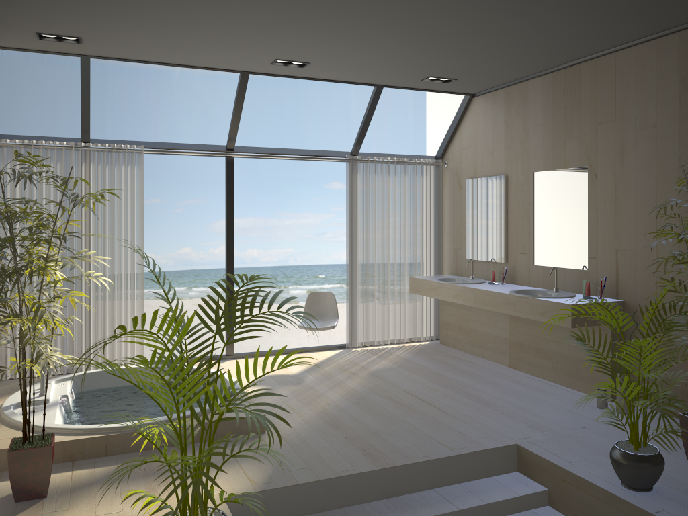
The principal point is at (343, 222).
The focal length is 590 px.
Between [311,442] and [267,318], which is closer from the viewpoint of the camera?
[267,318]

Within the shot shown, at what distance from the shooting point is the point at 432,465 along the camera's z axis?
3461 mm

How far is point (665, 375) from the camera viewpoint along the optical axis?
4273 millimetres

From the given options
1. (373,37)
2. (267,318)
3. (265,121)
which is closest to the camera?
(267,318)

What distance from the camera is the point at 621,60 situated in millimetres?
4627

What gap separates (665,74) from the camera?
14.0ft

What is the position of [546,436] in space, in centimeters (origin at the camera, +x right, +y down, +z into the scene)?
(131, 138, 384)

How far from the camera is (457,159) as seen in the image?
6.68 metres

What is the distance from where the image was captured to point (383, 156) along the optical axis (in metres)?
6.69

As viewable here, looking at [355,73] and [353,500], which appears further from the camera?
[355,73]

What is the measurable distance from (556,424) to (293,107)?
538 inches

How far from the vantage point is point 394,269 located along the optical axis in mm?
6607

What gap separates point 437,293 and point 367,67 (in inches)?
93.4

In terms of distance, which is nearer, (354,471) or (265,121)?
(354,471)

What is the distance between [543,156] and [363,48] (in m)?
1.98

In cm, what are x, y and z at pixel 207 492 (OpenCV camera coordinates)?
(-45, 88, 194)

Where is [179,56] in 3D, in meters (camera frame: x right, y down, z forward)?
(-1.35, -1.37, 4.90)

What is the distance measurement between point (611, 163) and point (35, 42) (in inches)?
180

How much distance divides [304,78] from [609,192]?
286cm

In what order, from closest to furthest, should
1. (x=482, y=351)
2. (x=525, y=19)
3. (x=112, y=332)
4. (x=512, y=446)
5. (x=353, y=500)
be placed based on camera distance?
(x=353, y=500) → (x=512, y=446) → (x=525, y=19) → (x=112, y=332) → (x=482, y=351)

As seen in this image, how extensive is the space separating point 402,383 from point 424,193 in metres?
2.44

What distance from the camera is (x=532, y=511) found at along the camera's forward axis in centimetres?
338

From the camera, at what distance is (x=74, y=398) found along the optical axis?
182 inches
